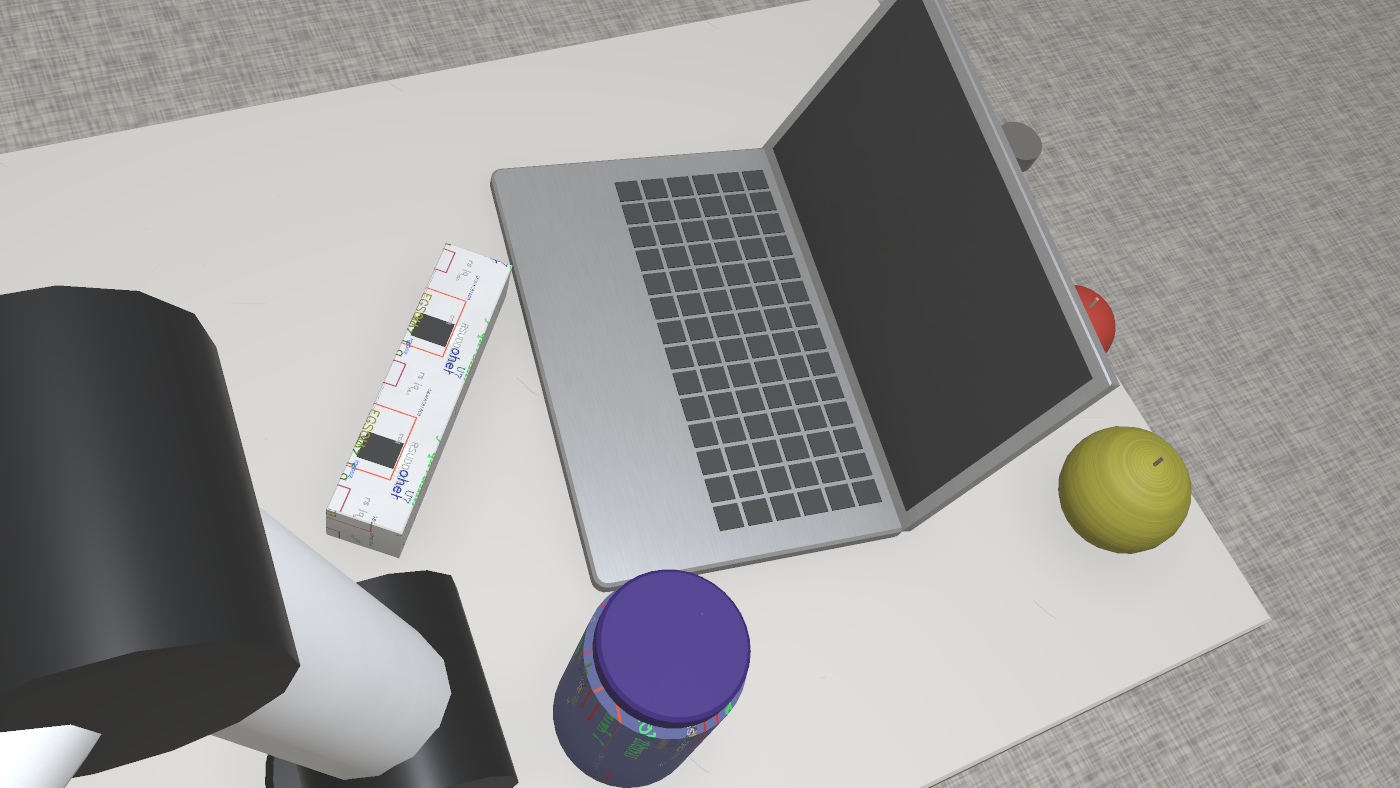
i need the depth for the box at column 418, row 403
roughly 77.8 cm
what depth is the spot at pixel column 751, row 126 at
roughly 99.1 cm
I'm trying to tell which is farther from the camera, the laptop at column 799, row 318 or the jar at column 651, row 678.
the laptop
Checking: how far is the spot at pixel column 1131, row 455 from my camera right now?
roughly 83.6 cm
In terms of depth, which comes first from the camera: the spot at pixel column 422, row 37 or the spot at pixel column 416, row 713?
the spot at pixel column 416, row 713
